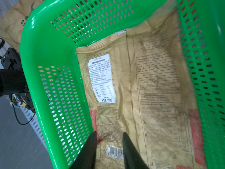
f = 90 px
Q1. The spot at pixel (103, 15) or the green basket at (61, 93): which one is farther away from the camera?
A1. The green basket at (61, 93).

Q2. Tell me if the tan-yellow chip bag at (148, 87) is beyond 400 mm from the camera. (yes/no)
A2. No.

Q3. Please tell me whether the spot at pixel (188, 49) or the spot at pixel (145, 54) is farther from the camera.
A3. The spot at pixel (145, 54).

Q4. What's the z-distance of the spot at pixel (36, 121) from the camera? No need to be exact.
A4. About 300 mm.

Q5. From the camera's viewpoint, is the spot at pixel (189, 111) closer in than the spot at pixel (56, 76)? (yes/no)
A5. Yes.

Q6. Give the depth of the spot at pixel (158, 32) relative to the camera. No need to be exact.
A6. About 155 mm.

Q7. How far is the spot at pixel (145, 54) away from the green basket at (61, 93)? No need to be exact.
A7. About 174 mm.

